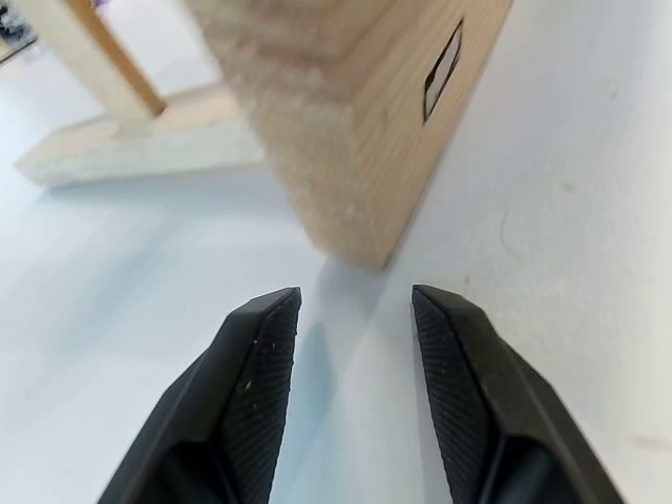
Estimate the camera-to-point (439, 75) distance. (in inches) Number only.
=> 4.1
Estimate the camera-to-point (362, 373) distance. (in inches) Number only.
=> 3.8
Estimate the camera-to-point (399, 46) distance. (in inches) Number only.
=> 2.9
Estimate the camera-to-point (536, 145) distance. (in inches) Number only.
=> 5.0
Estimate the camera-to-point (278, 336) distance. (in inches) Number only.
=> 3.0
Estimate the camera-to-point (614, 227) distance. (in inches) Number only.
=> 4.0
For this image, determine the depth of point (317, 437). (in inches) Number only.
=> 3.6
